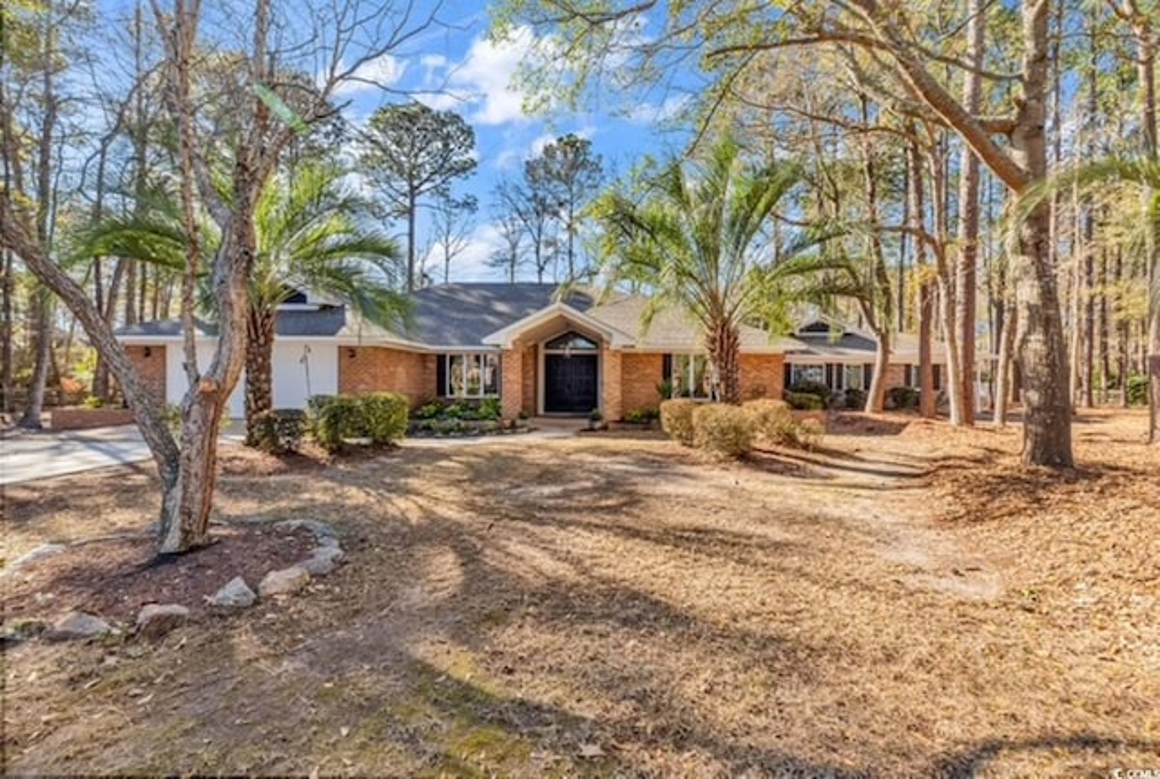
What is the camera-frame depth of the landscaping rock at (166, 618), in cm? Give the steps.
Edges: (137, 617), (189, 617)
Actual size across the view ≈ 35.5 cm
Apparent size = 189 − 137 = 52 px
Focal length ≈ 580 px
Distance from the camera = focal length × actual size / apparent size = 580 × 35.5 / 52 = 396.0 cm
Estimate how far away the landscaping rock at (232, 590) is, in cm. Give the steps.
Edges: (206, 598), (257, 598)
Actual size across the view ≈ 37.8 cm
Apparent size = 257 − 206 = 51 px
Distance from the camera = focal length × actual size / apparent size = 580 × 37.8 / 51 = 429.9 cm
